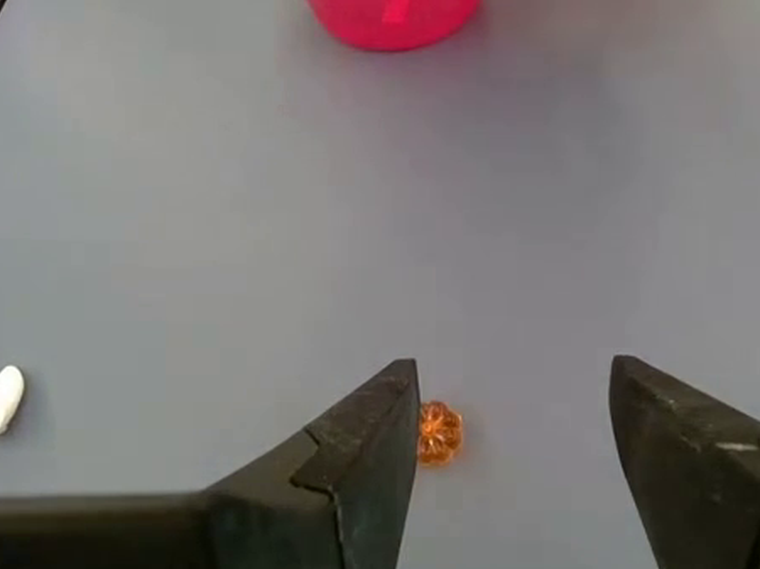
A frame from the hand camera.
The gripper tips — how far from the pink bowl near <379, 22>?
Estimated at 237 millimetres.
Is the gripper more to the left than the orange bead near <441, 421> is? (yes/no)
No.
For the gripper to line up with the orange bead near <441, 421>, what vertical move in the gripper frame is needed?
Jog 56 millimetres down.
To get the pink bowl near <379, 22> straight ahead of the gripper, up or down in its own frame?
It's up.
